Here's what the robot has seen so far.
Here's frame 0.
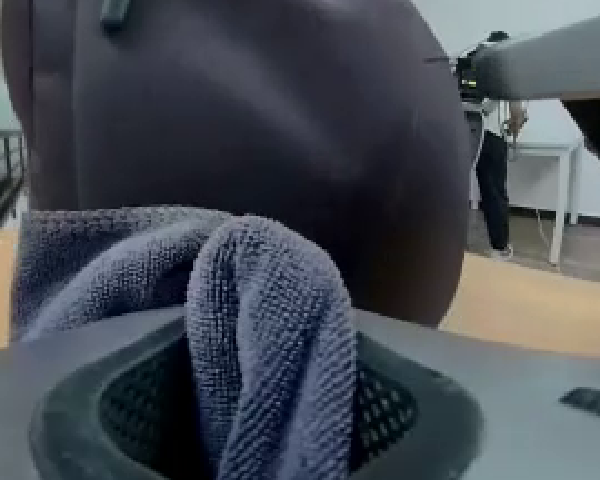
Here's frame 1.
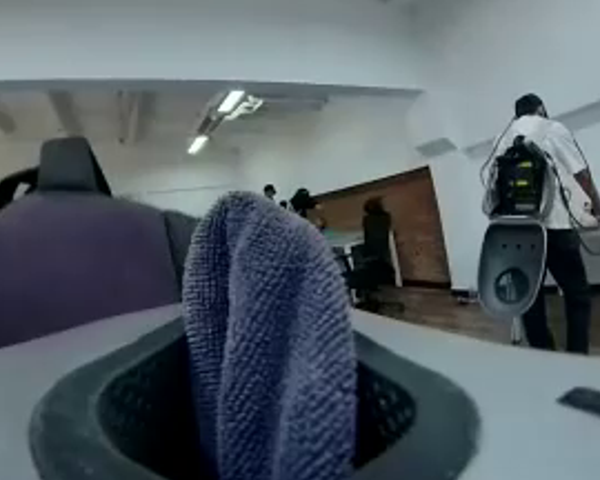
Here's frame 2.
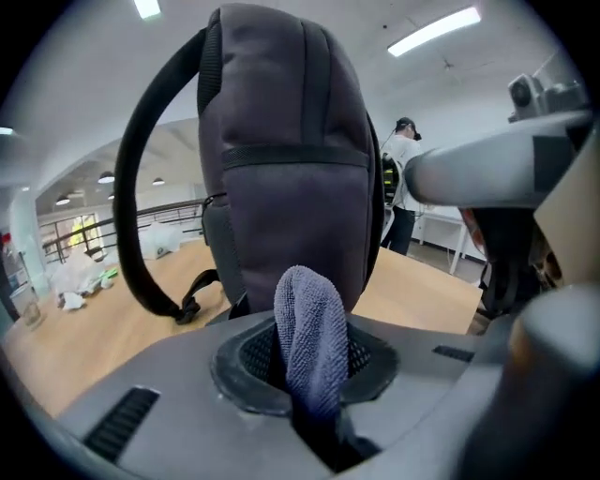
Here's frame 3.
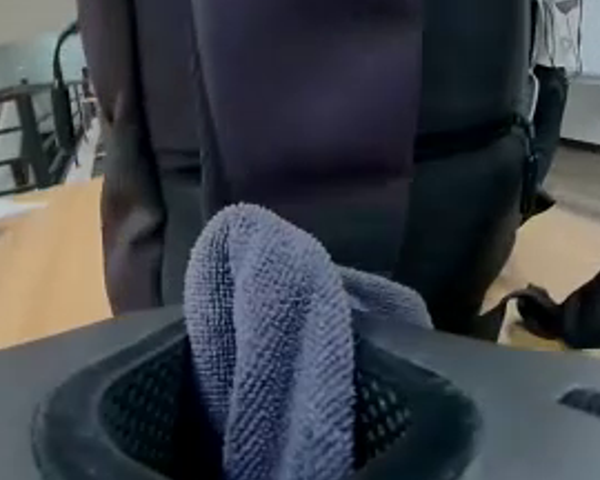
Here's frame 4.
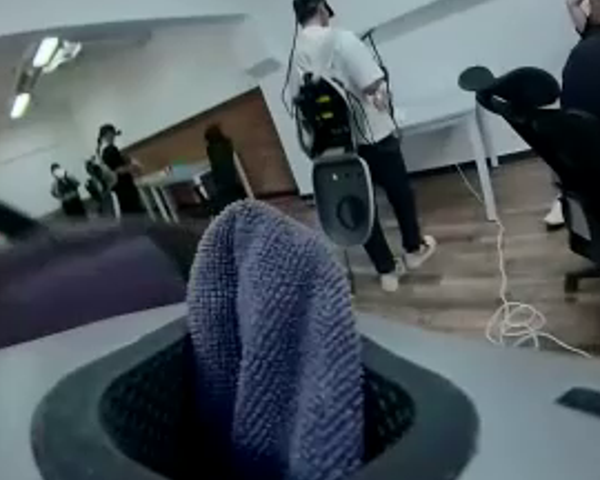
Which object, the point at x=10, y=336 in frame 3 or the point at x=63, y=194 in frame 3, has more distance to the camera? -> the point at x=63, y=194 in frame 3
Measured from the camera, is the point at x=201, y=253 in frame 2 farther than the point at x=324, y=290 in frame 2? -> yes
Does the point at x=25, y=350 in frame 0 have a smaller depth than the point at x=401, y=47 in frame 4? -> yes
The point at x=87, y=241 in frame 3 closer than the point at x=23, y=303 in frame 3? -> no
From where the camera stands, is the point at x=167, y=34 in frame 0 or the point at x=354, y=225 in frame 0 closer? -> the point at x=167, y=34 in frame 0
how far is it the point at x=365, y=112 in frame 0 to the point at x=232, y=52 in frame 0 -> 6.7 cm
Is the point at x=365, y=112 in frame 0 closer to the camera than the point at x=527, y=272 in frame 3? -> yes
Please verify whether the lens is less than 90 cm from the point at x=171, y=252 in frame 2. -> yes
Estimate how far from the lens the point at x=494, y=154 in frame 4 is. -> 278.3 cm
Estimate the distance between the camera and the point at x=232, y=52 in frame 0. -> 11.5 cm
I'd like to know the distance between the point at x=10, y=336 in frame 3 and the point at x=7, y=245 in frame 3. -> 20.4 cm
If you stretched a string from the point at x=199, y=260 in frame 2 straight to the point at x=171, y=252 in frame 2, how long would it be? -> 17.6 cm
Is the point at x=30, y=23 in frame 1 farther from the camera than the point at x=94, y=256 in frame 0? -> yes
